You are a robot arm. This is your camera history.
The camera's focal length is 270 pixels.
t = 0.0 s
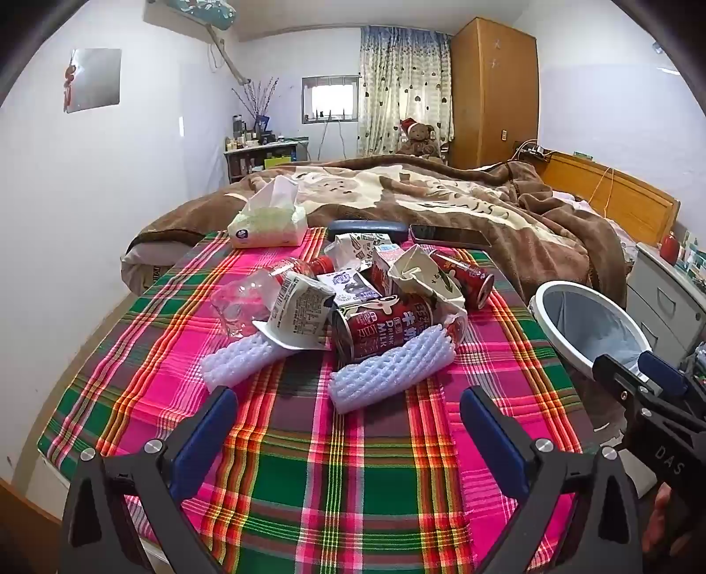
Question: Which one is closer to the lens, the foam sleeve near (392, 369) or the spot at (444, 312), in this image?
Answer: the foam sleeve near (392, 369)

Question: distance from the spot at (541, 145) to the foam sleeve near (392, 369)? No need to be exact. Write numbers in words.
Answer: two thousand two hundred forty-eight millimetres

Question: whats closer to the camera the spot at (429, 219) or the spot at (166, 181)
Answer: the spot at (429, 219)

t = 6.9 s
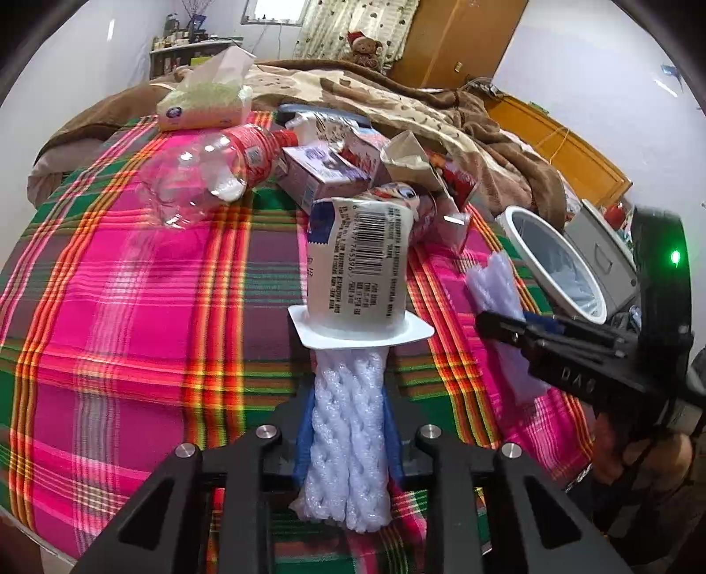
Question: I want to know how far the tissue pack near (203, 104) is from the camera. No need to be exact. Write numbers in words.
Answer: two hundred fifty-two millimetres

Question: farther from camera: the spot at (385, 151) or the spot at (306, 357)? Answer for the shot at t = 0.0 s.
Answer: the spot at (385, 151)

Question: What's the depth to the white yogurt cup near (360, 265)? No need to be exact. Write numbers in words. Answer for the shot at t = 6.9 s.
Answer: one hundred nine millimetres

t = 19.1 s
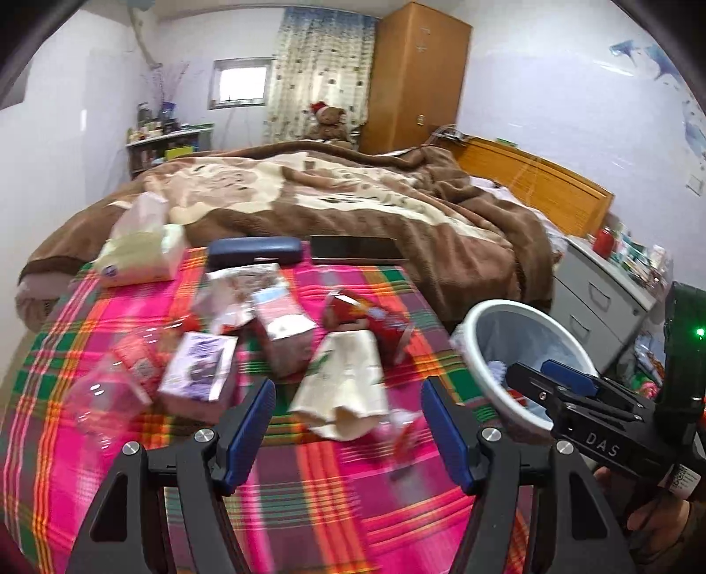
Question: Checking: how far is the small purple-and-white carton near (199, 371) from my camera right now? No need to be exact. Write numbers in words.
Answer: one hundred eighty-three millimetres

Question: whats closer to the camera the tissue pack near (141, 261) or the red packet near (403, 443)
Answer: the red packet

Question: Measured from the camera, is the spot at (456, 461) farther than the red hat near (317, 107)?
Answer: no

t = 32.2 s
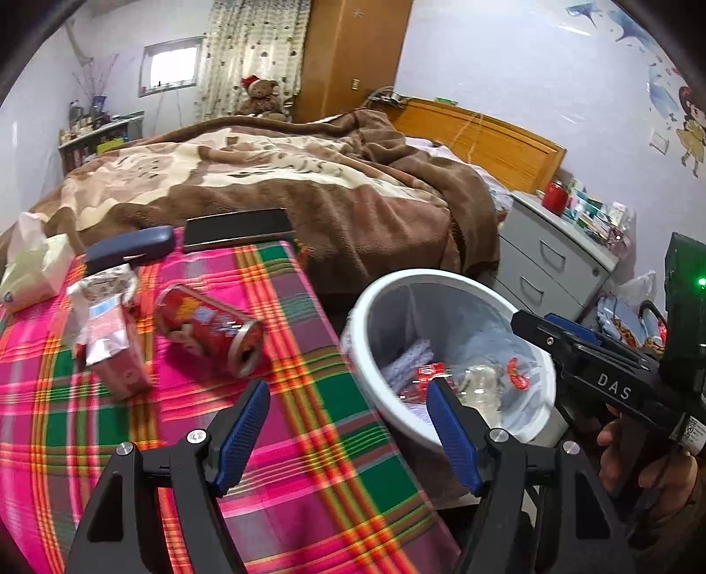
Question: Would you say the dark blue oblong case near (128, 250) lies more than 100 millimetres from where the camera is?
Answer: yes

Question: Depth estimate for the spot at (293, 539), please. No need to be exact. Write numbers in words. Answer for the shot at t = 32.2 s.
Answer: one hundred seventeen millimetres

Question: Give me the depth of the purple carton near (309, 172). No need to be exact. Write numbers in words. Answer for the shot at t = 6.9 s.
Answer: one hundred ninety-seven millimetres

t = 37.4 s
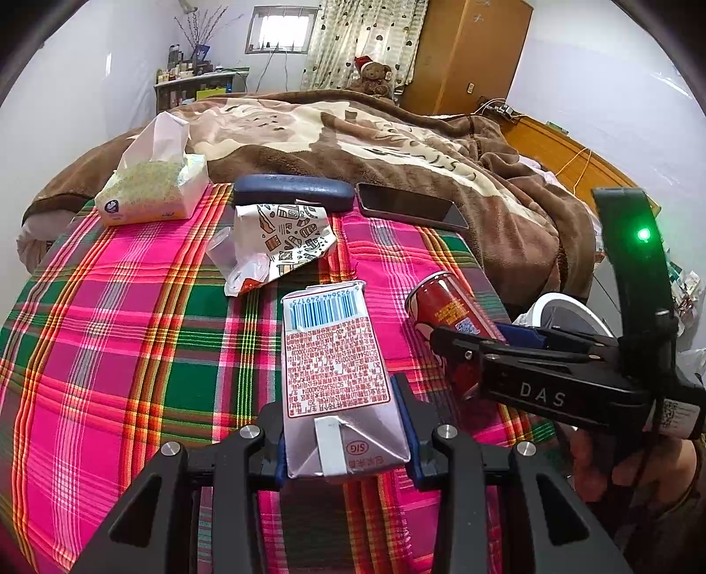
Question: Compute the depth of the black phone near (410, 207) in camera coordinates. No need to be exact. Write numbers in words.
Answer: three hundred twenty-nine millimetres

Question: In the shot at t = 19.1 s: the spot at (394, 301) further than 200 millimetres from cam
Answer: yes

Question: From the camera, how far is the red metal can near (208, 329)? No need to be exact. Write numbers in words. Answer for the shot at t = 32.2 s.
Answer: one hundred sixty-five millimetres

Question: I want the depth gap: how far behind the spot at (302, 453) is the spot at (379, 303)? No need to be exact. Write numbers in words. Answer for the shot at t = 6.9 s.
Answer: thirty-eight millimetres

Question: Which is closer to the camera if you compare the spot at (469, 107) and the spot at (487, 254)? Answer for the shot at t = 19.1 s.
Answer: the spot at (487, 254)

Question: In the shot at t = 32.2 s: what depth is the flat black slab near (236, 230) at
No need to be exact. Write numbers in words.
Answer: three hundred twenty-five millimetres

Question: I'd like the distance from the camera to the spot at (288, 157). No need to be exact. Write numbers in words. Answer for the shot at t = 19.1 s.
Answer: one thousand two hundred thirty-three millimetres

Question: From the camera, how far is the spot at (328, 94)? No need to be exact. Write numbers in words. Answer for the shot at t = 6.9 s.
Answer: seven hundred seventy-four millimetres

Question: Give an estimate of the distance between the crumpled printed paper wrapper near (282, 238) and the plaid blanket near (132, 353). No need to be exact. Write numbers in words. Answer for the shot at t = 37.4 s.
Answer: one hundred fifty-seven millimetres

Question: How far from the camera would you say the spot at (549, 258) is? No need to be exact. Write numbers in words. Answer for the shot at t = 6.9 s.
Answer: four hundred seventeen millimetres

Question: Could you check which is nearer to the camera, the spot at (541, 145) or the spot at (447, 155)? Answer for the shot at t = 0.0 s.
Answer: the spot at (541, 145)

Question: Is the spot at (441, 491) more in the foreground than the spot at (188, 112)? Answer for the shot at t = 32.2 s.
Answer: yes

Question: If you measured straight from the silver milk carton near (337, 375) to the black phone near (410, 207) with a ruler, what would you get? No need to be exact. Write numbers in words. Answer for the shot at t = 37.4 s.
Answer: two hundred ninety-five millimetres

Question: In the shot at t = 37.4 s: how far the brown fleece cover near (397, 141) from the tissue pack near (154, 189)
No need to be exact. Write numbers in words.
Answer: seven hundred sixty-one millimetres

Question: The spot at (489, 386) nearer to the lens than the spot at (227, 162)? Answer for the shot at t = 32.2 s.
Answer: yes

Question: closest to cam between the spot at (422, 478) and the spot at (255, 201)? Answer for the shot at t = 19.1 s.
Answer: the spot at (422, 478)

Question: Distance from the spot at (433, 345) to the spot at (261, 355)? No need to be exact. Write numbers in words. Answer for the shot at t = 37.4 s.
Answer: one hundred thirteen millimetres

